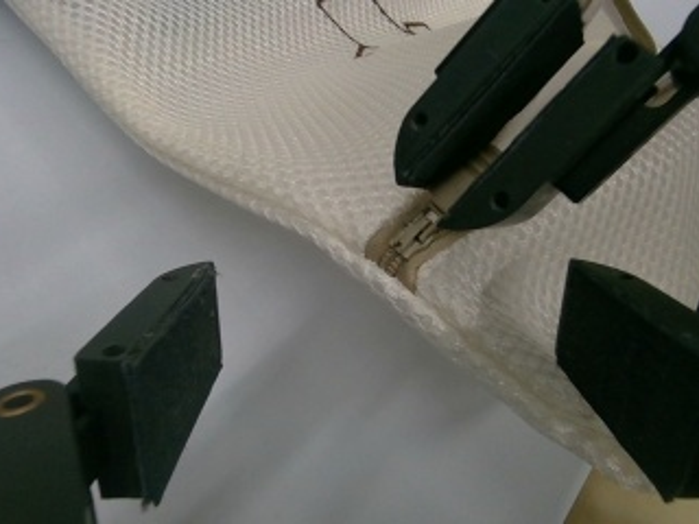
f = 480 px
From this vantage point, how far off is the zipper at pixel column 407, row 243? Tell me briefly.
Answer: 12.3 centimeters from the camera.
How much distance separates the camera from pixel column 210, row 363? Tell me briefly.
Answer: I'd estimate 9.0 centimeters.
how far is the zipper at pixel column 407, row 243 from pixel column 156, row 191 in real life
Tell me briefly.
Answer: 10.0 centimeters
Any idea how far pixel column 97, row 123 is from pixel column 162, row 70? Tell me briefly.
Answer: About 3.2 centimeters apart.
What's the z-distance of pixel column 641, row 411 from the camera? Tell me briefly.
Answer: 7.3 centimeters or so.
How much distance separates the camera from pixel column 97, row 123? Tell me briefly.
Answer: Looks like 18.0 centimeters.
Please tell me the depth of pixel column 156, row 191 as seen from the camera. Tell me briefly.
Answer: Close to 17.1 centimeters.
